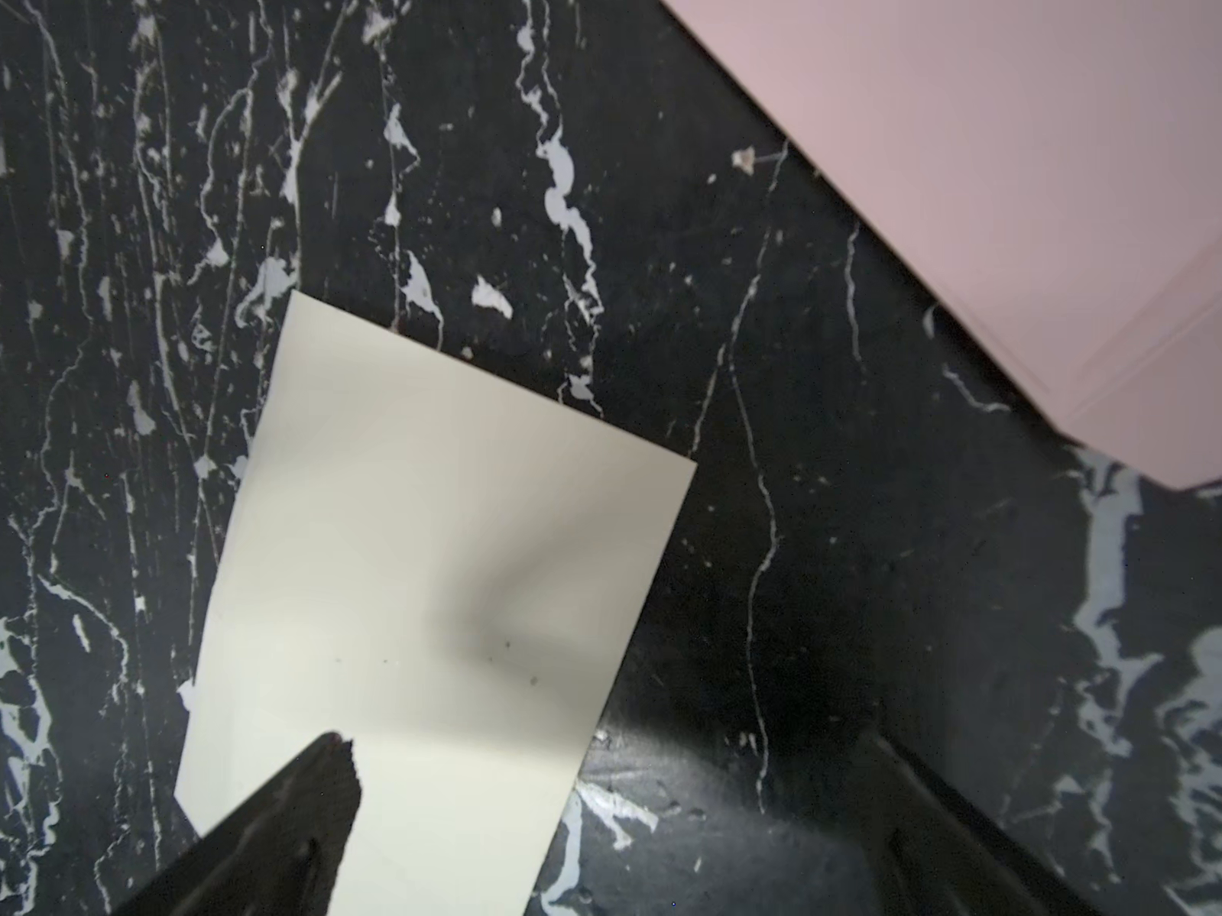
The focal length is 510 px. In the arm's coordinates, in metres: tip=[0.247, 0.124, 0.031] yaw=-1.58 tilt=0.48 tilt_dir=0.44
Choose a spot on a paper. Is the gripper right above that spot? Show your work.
Paper: at (451, 522)
Where the gripper would land: (629, 699)
Error right in the image ≈ -0.043 m
Error up in the image ≈ 0.037 m
Image right, in the arm's axes = (cos(yaw), sin(yaw)) = (cos(-1.58), sin(-1.58)) = (-0.009, -1.000)
Image up, in the arm's axes = (-sin(yaw), cos(yaw)) = (1.000, -0.009)
Move = error right × image right + error up × image up = -0.043 × (-0.009, -1.000) + 0.037 × (1.000, -0.009) = (0.037, 0.043) m
Target = tip + move = (0.247, 0.124) + (0.037, 0.043) = (0.284, 0.167) m
Distance to move = √(0.037² + 0.043²) = 0.057 m
Lined up (within 0.02 m)? 0.057 ≥ 0.02, so no
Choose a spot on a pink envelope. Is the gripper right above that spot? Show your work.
Pink envelope: at (1103, 163)
Where the gripper would land: (629, 699)
Error right in the image ≈ 0.085 m
Error up in the image ≈ 0.101 m
Image right, in the arm's axes = (cos(yaw), sin(yaw)) = (cos(-1.58), sin(-1.58)) = (-0.009, -1.000)
Image up, in the arm's axes = (-sin(yaw), cos(yaw)) = (1.000, -0.009)
Move = error right × image right + error up × image up = 0.085 × (-0.009, -1.000) + 0.101 × (1.000, -0.009) = (0.100, -0.086) m
Target = tip + move = (0.247, 0.124) + (0.100, -0.086) = (0.347, 0.038) m
Distance to move = √(0.100² + (-0.086)²) = 0.132 m
Lined up (within 0.02 m)? 0.132 ≥ 0.02, so no
